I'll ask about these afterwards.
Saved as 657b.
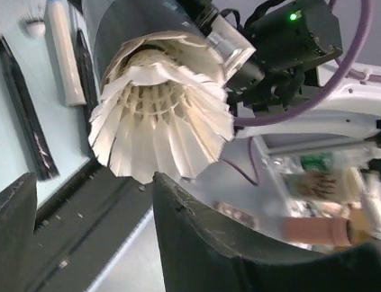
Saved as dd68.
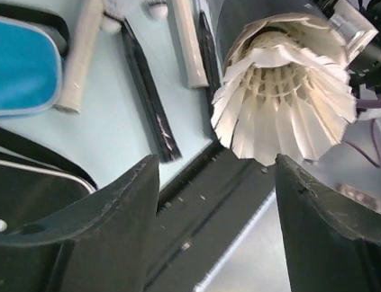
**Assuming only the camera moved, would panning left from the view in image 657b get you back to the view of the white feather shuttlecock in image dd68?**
yes

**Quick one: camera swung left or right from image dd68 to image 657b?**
right

